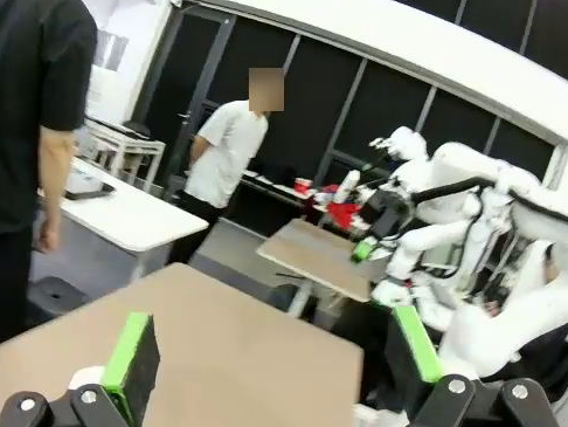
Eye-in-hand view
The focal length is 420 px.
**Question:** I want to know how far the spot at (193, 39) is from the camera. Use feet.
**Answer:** 17.3 feet

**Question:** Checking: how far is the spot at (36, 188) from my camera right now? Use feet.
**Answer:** 3.3 feet

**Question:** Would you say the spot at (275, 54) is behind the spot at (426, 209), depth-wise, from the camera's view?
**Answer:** yes

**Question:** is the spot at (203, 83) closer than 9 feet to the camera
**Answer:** no

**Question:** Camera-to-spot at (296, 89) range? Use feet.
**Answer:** 16.2 feet

